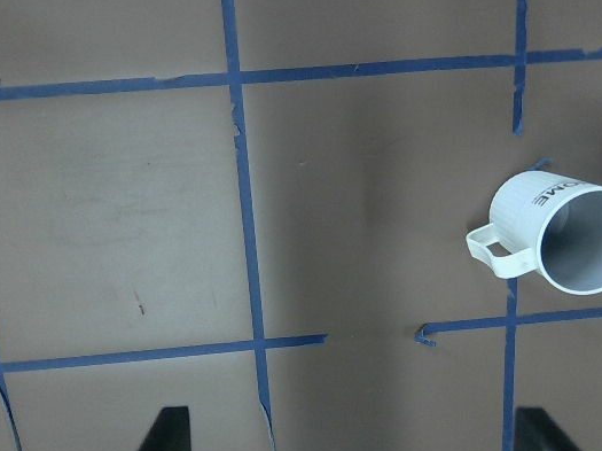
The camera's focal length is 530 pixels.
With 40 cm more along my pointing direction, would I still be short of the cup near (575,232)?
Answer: nope
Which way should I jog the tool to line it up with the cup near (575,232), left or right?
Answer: right
